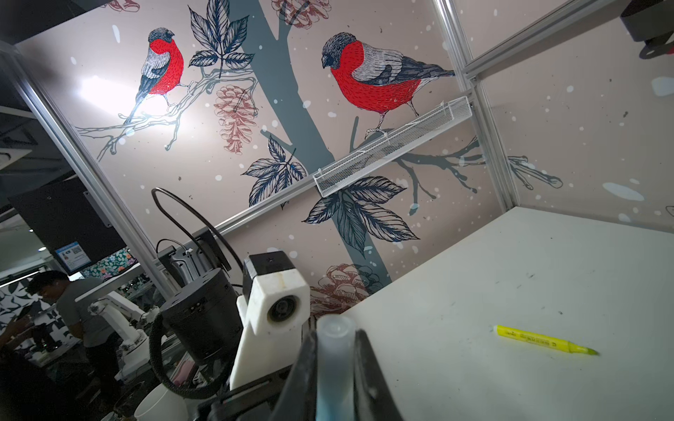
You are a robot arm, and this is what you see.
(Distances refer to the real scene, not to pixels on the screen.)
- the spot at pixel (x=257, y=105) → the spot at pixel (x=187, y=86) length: 7.0 inches
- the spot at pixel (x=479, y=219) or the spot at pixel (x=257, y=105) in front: The spot at pixel (x=257, y=105)
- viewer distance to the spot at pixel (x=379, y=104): 27.5 inches
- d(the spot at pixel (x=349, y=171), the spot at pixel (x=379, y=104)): 8.5 inches
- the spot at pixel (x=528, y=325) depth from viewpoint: 16.1 inches
